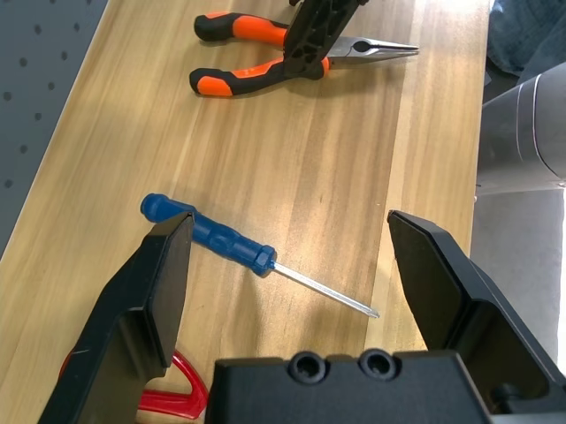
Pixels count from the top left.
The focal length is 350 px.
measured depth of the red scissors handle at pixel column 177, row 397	0.198 m
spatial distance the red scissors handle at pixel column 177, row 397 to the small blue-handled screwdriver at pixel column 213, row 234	0.096 m
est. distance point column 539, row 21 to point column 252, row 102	0.950 m
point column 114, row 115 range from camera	0.245 m
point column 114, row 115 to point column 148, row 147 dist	0.036 m
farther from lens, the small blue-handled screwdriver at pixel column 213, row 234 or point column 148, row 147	Point column 148, row 147
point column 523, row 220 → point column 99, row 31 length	0.892 m
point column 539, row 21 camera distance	0.832 m
